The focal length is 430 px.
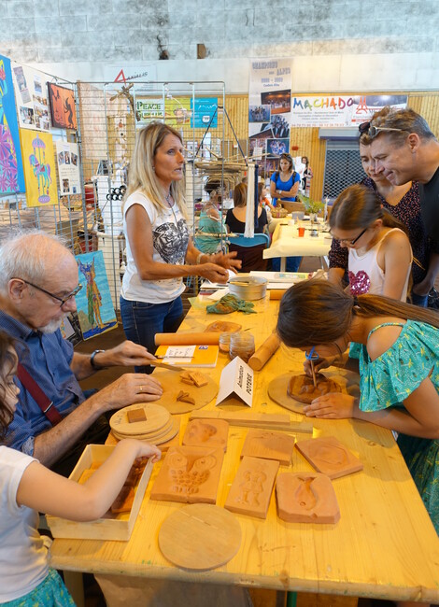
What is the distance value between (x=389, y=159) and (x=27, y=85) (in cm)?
233

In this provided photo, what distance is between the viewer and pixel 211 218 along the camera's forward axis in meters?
4.00

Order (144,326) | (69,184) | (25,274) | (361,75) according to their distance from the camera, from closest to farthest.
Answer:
(25,274)
(144,326)
(69,184)
(361,75)

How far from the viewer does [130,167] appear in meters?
2.29

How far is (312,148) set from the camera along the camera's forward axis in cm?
1083

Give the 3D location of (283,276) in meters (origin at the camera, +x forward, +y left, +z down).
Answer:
(3.05, -0.45, -0.19)

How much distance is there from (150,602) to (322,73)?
10937 millimetres

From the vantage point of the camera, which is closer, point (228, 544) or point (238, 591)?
point (228, 544)

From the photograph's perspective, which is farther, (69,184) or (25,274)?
(69,184)

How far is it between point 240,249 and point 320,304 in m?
3.24

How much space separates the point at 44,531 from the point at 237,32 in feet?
36.6

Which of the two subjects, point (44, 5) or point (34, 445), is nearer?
point (34, 445)

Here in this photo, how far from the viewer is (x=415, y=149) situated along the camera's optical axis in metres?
1.86

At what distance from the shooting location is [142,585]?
106 centimetres

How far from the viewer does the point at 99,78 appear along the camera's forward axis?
10.6 metres

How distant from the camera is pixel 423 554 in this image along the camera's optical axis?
0.87 meters

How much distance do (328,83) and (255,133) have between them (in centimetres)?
196

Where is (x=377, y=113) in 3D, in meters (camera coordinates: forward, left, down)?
(2.00, -0.73, -0.88)

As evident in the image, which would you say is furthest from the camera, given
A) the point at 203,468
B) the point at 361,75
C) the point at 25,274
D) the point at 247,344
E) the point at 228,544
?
the point at 361,75

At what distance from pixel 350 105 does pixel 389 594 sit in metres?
10.9

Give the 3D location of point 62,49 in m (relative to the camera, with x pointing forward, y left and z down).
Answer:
(10.65, 3.89, -6.27)

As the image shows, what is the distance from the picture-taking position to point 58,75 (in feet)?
35.1

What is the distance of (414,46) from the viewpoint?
31.2 feet
